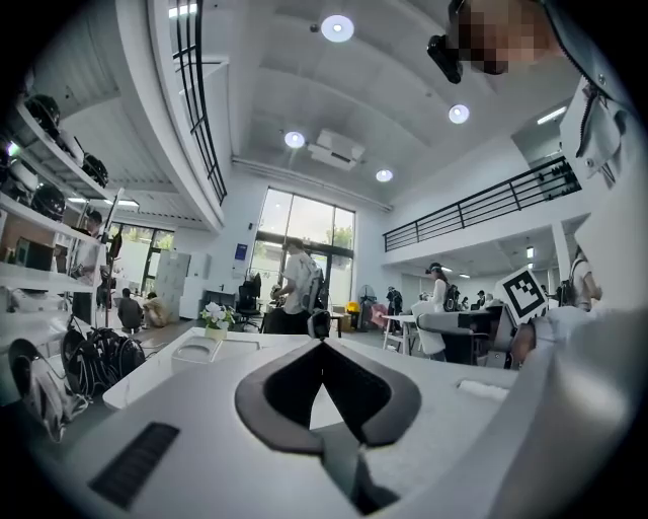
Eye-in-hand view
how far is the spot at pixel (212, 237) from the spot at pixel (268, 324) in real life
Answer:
I get 3.47 metres.
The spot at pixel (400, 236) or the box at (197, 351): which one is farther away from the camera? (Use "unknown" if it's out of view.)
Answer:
The spot at pixel (400, 236) is more distant.
